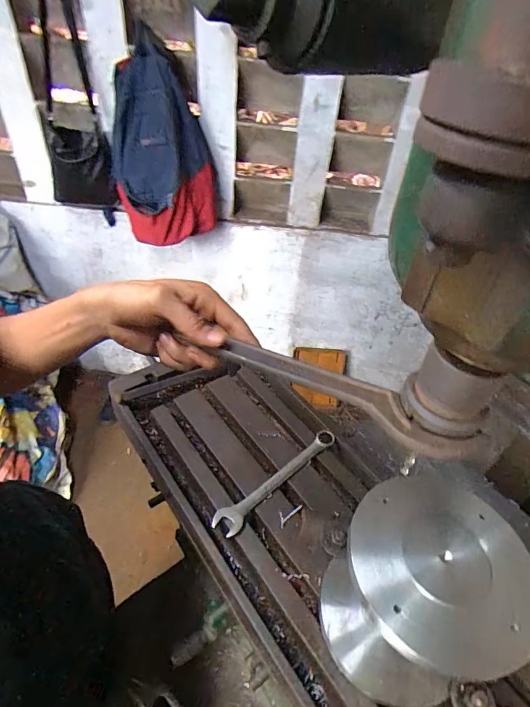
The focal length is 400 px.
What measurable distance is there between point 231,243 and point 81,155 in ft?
1.755

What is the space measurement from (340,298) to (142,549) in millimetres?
1174

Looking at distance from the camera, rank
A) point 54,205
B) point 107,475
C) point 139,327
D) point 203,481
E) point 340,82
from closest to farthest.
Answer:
point 139,327 → point 203,481 → point 340,82 → point 54,205 → point 107,475

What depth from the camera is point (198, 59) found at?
3.494 feet

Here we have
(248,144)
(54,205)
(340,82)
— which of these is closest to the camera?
(340,82)

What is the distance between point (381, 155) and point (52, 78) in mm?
984

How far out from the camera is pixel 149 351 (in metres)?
0.368

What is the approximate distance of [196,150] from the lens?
1190 mm

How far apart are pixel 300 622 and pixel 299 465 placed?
19.6cm

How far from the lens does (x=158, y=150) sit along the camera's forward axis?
1.154 metres

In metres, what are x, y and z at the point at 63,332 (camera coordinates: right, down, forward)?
(-0.187, -0.019, 0.374)

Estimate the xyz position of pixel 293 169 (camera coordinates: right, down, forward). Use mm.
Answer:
(89, -572, 1250)

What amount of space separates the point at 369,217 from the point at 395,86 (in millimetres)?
413

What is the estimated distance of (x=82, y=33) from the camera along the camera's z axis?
3.508 ft

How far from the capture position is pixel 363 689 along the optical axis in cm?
40.4

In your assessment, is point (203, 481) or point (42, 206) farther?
point (42, 206)

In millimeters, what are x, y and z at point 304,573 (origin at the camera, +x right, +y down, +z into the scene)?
(48, 266, 485)

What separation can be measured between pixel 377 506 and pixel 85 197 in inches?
54.12

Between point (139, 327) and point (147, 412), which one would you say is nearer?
point (139, 327)

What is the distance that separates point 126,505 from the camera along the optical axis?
1.510 m

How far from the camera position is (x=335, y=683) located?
40.7 centimetres

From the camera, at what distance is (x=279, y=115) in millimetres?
1193

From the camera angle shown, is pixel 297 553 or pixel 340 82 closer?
pixel 297 553
